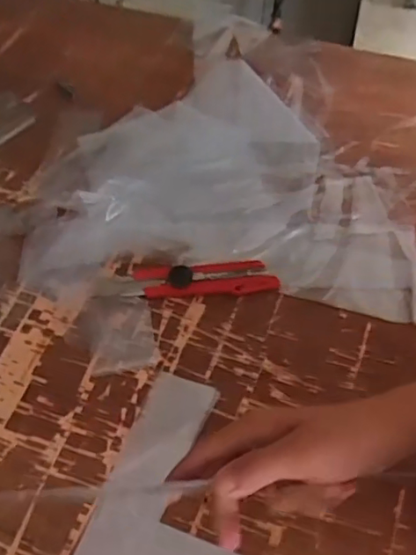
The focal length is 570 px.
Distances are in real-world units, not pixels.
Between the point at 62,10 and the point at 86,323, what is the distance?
18.94 inches

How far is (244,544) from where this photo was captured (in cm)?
40.4

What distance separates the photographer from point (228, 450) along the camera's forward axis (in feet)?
1.13

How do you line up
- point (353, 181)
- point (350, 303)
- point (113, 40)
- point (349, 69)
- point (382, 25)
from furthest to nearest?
point (382, 25)
point (113, 40)
point (349, 69)
point (353, 181)
point (350, 303)

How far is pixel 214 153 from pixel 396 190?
0.640ft

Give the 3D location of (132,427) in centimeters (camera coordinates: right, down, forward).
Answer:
(-6.3, 12.5, 46.6)

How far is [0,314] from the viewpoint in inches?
21.23

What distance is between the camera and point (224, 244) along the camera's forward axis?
57.0cm

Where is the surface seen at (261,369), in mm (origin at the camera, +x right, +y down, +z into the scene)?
(47, 81, 491)

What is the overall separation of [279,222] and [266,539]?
0.981ft

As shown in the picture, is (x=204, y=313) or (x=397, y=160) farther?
(x=397, y=160)

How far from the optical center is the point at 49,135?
0.67 metres

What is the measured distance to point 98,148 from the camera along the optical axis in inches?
25.50

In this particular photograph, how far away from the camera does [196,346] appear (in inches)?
19.98

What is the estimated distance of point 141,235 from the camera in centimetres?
57.0

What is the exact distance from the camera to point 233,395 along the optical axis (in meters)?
0.48

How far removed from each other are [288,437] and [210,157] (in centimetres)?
37.8

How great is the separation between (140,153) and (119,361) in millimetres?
246

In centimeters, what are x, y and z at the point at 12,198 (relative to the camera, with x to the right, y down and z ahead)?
(-21.1, -8.4, 63.0)

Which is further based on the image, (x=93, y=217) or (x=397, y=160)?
(x=397, y=160)

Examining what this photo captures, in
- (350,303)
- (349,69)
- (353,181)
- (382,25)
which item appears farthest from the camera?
(382,25)

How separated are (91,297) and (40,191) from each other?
158mm

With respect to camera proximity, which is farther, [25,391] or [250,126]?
[250,126]
